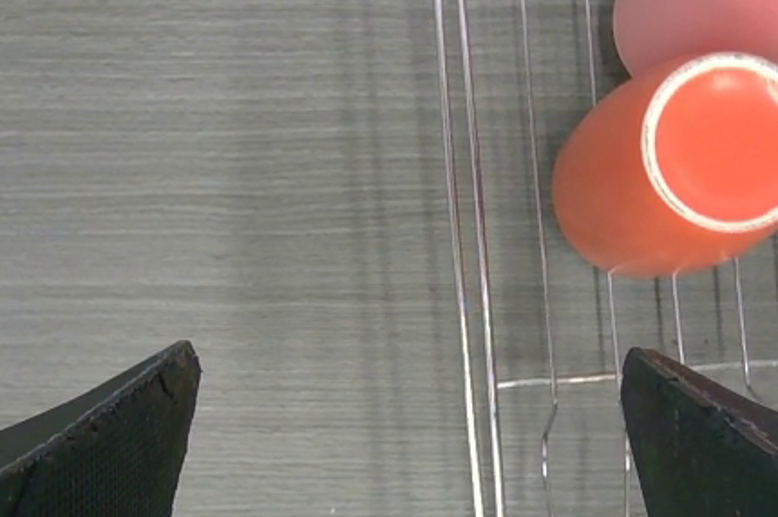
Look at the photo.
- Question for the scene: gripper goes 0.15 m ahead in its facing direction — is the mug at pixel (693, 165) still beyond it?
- no
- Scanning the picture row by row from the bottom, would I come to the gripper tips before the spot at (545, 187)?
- yes
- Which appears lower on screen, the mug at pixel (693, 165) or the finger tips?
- the finger tips
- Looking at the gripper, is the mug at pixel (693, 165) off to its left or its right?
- right
